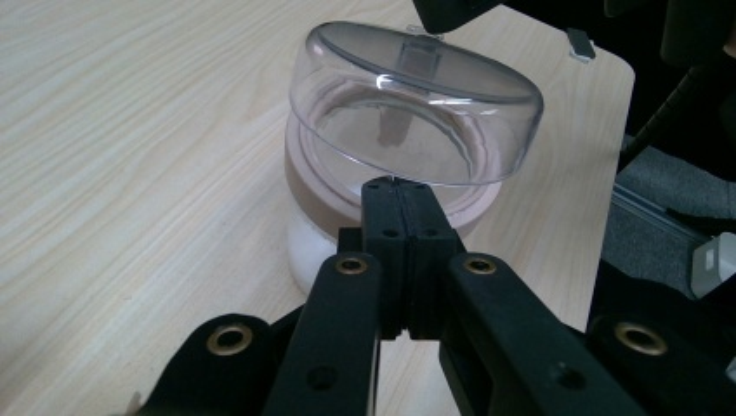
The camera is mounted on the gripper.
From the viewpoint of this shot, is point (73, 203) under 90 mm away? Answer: Nope.
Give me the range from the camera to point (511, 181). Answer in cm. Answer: Maybe 26 cm.
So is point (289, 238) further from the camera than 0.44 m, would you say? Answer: Nope.
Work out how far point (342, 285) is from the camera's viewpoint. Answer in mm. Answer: Close to 70 mm.
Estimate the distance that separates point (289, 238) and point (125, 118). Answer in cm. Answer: I get 14 cm.
